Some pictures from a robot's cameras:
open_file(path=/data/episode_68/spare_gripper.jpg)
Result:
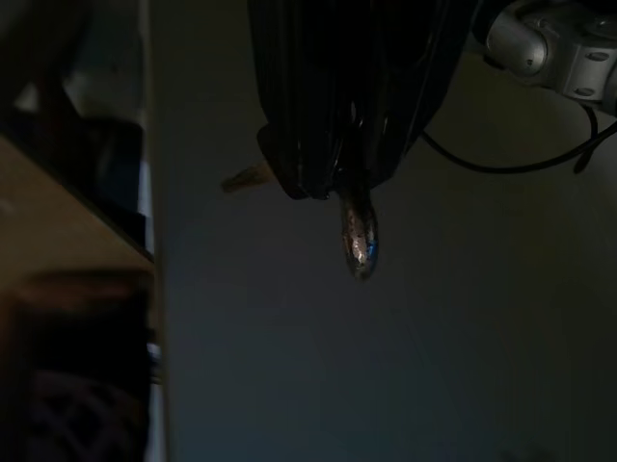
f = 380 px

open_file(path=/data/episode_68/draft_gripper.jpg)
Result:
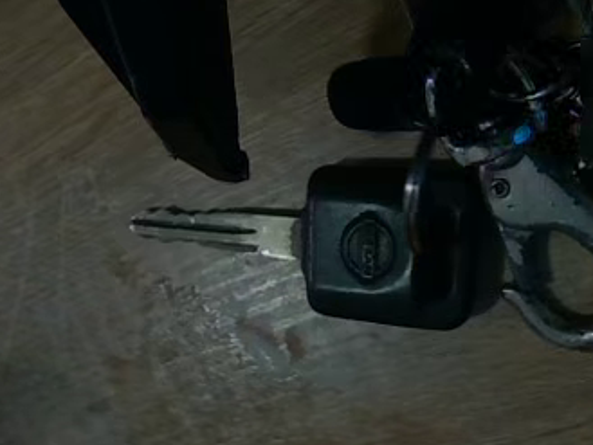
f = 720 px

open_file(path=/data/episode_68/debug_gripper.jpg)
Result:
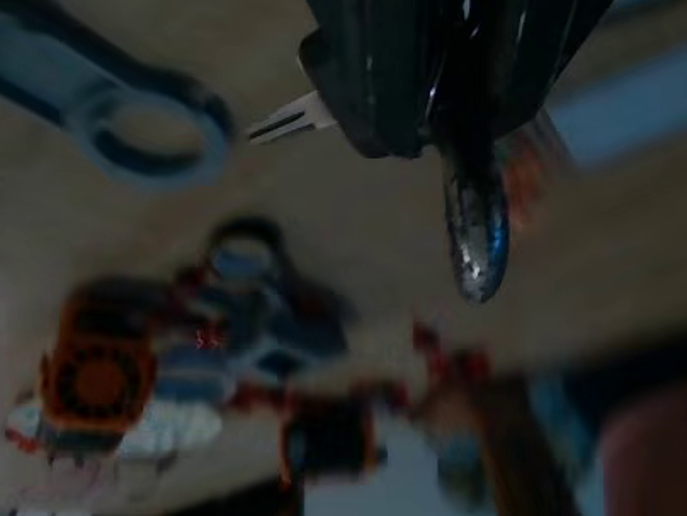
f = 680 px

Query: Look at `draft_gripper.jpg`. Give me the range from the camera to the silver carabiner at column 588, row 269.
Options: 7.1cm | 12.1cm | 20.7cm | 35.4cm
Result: 12.1cm
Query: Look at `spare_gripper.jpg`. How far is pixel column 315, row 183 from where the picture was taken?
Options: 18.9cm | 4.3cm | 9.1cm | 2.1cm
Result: 9.1cm
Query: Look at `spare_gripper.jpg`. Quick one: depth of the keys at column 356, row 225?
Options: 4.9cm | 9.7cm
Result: 9.7cm
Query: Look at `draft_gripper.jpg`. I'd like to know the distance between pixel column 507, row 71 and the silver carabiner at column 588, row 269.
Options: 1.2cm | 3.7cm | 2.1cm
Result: 3.7cm
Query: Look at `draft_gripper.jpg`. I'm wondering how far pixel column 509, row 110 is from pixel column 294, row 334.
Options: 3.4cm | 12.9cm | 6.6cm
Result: 6.6cm
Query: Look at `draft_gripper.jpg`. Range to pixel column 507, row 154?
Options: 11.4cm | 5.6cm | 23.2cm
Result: 11.4cm
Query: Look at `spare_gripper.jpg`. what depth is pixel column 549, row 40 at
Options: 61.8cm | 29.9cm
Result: 29.9cm
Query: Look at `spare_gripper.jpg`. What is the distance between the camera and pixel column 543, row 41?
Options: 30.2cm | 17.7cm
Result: 30.2cm
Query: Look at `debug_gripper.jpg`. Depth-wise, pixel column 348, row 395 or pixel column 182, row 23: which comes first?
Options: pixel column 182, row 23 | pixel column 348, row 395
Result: pixel column 182, row 23
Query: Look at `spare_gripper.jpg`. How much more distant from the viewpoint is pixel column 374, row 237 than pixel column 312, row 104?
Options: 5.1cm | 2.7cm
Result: 2.7cm
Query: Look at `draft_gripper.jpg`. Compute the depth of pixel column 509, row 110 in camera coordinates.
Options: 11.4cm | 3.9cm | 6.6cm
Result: 11.4cm
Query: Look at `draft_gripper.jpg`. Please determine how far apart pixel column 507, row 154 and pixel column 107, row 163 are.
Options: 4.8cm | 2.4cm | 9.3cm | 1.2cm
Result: 9.3cm
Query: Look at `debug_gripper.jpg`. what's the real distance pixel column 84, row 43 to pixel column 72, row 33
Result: 0.6cm
